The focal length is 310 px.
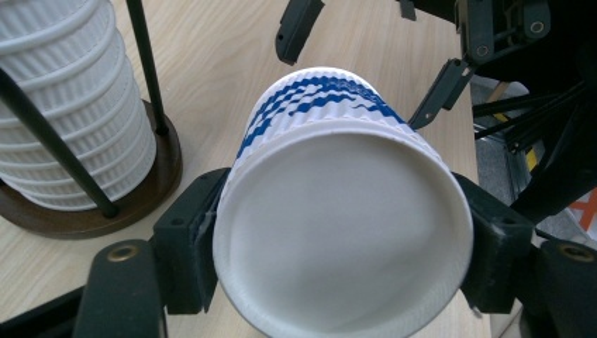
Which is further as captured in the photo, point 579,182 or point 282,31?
point 579,182

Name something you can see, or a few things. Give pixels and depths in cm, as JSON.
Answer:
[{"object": "paper cup", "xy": [338, 211], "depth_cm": 7.0}]

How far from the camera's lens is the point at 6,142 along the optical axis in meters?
0.120

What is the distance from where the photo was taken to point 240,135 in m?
0.242

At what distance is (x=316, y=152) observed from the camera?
6.4 centimetres

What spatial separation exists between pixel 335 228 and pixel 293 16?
133mm

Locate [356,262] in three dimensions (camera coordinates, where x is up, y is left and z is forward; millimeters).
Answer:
(-23, -14, 75)

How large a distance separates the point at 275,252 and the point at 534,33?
0.148m

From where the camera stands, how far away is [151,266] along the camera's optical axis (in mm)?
60

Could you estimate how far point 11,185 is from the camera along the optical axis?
0.499 feet

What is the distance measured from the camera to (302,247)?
73 millimetres

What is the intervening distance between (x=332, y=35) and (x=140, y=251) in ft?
1.111

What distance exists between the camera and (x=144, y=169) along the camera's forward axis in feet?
0.615

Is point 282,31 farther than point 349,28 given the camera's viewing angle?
No

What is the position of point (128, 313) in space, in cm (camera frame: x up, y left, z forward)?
(-2.4, 2.8, 5.0)

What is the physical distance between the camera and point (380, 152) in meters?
0.065

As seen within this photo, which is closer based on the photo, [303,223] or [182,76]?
[303,223]

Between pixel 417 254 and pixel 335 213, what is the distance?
2.3 centimetres
